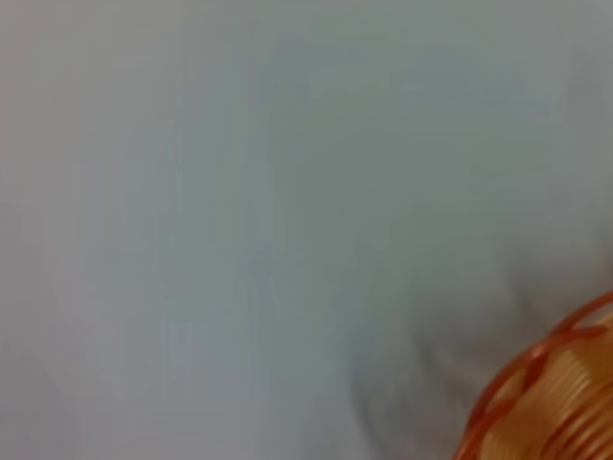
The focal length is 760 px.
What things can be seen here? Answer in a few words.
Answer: An orange-brown woven basket, a plain grey surface
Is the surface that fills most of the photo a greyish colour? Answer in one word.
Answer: Yes
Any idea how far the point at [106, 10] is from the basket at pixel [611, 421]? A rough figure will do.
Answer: 18 cm
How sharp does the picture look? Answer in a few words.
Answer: Blurry and soft
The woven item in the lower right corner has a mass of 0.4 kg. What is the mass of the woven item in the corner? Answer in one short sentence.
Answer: Its mass is 0.4 kg.
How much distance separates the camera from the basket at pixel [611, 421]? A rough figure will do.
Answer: 19 cm
